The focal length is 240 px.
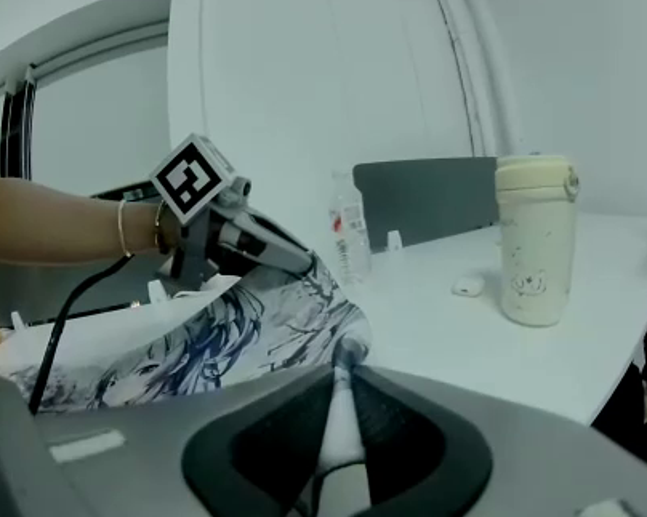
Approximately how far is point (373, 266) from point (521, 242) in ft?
1.197

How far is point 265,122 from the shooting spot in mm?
624

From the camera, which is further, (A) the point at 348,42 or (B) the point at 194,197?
(A) the point at 348,42

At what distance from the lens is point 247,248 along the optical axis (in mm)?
253

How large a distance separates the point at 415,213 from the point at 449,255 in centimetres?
18.8

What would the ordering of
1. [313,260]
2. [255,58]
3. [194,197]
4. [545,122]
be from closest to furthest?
[194,197], [313,260], [255,58], [545,122]

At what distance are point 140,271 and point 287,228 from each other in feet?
1.326

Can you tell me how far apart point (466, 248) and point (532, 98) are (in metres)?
0.868

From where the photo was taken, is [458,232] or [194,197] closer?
[194,197]

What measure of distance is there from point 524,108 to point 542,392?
1219 mm

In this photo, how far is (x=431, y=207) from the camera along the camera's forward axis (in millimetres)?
672

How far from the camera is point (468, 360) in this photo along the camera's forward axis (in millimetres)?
194

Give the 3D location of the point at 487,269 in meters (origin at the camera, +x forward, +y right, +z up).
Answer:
(0.388, 0.303, -0.023)

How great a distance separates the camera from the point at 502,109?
2.438 ft

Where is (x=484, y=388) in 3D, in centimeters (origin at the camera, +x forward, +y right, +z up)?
(15.9, 12.9, -10.8)

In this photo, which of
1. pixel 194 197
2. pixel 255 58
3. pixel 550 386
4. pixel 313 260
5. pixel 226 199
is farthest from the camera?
pixel 255 58

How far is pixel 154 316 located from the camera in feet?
1.508

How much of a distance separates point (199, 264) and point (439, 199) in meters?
0.673

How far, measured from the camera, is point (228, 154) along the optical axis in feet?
2.003

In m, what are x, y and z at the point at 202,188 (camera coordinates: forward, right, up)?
(0.212, -0.115, 0.065)

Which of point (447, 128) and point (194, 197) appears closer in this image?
point (194, 197)

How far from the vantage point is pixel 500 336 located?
211mm

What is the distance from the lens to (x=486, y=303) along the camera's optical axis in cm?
28.3
